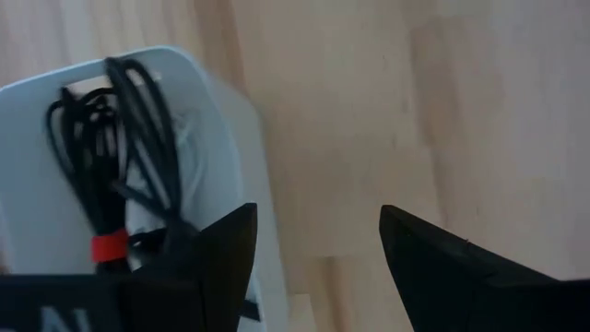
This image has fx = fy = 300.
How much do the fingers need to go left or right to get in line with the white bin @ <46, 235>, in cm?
Best guess: 16.0 cm to the left.
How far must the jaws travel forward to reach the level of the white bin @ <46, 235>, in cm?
About 5.4 cm along the axis.
